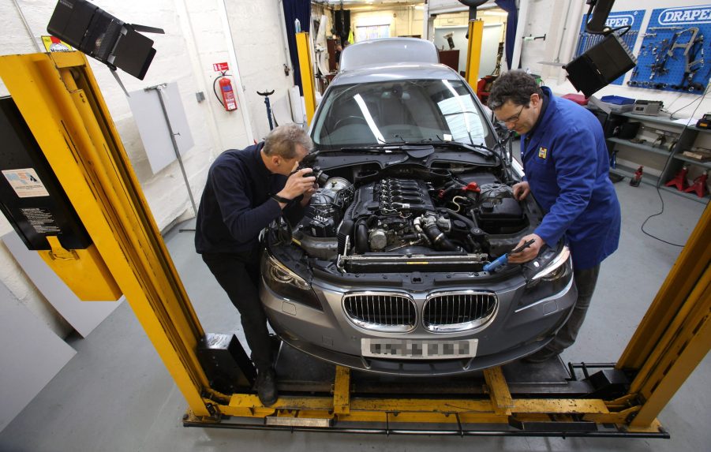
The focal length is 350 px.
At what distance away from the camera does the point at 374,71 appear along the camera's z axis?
3.22m

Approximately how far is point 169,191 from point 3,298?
196cm

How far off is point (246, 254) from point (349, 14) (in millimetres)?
14418

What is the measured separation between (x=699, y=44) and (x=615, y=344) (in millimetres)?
3859

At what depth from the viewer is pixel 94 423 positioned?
194 centimetres

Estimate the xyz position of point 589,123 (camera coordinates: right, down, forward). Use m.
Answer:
(1.10, -0.48, 1.62)

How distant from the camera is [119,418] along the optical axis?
195cm

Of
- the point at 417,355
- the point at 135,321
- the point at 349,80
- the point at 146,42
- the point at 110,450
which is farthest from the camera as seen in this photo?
the point at 349,80

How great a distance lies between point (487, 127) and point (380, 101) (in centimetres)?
88

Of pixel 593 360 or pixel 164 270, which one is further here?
pixel 593 360

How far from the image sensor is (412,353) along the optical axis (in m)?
1.50

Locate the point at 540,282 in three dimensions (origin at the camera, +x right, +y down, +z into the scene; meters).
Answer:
(0.84, 0.25, 1.56)

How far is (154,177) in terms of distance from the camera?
350cm

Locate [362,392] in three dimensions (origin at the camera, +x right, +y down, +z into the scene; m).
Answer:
(0.04, 0.89, 1.84)

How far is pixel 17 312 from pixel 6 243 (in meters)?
0.43

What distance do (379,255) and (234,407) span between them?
1100mm

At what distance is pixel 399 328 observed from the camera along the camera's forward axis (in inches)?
59.2

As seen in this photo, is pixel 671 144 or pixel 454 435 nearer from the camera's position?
pixel 454 435

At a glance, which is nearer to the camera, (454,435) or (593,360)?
(454,435)

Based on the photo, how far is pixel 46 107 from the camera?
1036mm

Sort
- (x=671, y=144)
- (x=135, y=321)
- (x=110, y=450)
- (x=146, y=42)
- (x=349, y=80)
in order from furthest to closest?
(x=671, y=144) → (x=349, y=80) → (x=135, y=321) → (x=110, y=450) → (x=146, y=42)

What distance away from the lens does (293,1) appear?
7.47 m

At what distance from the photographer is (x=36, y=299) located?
89.7 inches
